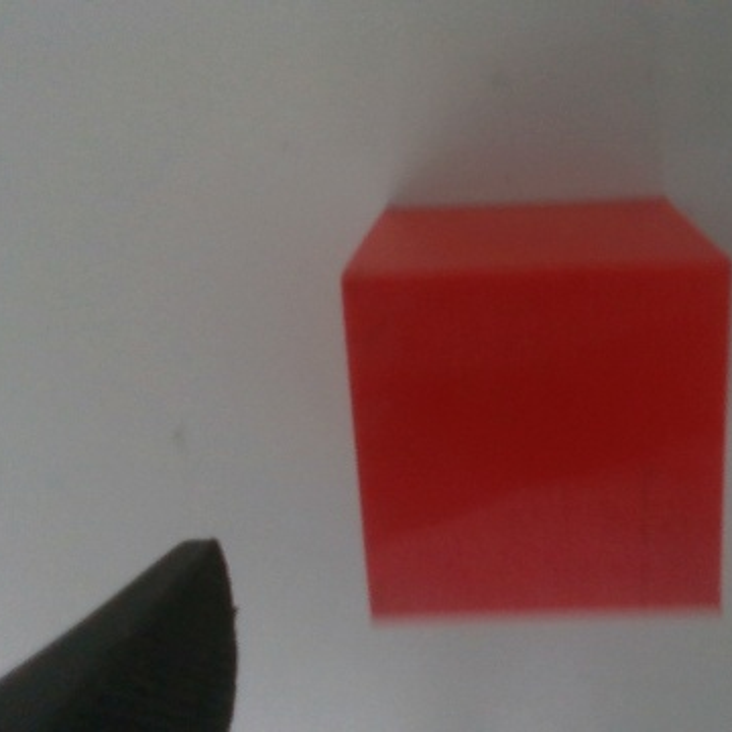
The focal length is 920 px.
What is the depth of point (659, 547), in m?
0.125
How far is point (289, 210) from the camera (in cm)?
16.0
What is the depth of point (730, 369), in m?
0.166
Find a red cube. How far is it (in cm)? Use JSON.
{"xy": [535, 314], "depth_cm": 11.5}
